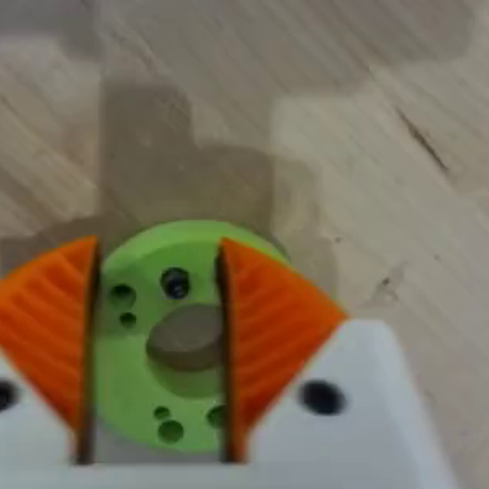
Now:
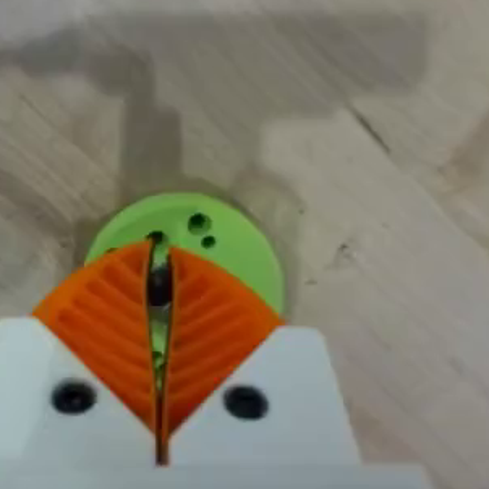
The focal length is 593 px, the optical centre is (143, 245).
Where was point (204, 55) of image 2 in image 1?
[228, 51]
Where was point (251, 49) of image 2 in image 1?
[286, 44]
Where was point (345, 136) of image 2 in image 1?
[395, 153]
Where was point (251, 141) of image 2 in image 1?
[282, 157]
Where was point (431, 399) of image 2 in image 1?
[475, 453]
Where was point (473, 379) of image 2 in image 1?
out of view
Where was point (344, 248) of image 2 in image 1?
[386, 283]
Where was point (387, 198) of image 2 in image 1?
[441, 226]
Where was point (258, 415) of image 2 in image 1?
on the gripper
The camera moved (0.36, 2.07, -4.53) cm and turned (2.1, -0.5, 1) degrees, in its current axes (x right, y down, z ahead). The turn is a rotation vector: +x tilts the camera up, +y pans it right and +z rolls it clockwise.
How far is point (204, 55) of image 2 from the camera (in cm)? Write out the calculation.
Same point in image 1: (228, 51)
Lens distortion: small
With the camera's turn undone = (228, 51) rotated by (-2.1, 0.5, -1) degrees = (229, 73)
Disparity in x = 229 - 204 = 25 px
Pixels from centre = 229 - 143 = 86 px
Depth = (focal length * move right - pixels from centre * move ahead) / disparity = (593 * 0.36 - 86 * (-4.53)) / 25 = (213.48 - (-389.58)) / 25 = 603.06 / 25 = 24.1 cm
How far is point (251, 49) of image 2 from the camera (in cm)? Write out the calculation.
Same point in image 1: (286, 44)
Lens distortion: small
With the camera's turn undone = (286, 44) rotated by (-2.1, 0.5, -1) degrees = (286, 65)
Disparity in x = 286 - 251 = 35 px
Pixels from centre = 286 - 143 = 143 px
Depth = (focal length * move right - pixels from centre * move ahead) / disparity = (593 * 0.36 - 143 * (-4.53)) / 35 = (213.48 - (-647.79)) / 35 = 861.27 / 35 = 24.6 cm
